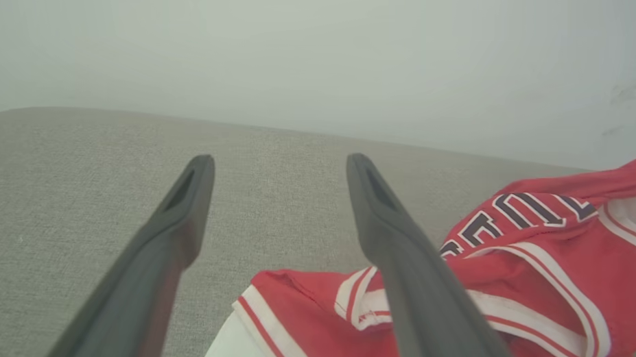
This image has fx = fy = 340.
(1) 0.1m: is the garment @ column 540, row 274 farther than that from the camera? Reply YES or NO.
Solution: YES
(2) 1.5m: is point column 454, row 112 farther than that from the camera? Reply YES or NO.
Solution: NO
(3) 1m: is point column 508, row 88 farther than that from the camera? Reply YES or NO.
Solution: NO
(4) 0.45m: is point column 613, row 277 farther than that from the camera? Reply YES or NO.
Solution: NO
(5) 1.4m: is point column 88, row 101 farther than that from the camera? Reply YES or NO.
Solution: NO
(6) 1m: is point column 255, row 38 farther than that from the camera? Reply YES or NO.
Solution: NO
